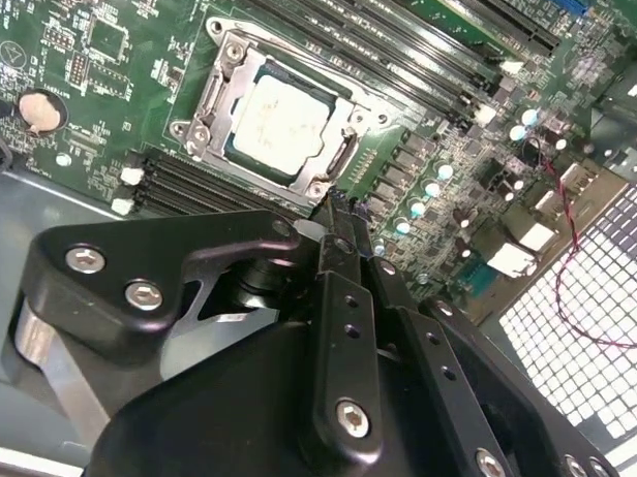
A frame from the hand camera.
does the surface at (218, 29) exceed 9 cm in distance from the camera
Yes.

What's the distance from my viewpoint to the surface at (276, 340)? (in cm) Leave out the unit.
8.0

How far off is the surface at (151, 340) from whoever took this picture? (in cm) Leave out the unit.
6.6

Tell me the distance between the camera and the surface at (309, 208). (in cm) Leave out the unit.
24.5

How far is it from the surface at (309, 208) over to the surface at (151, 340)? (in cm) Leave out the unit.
18.4

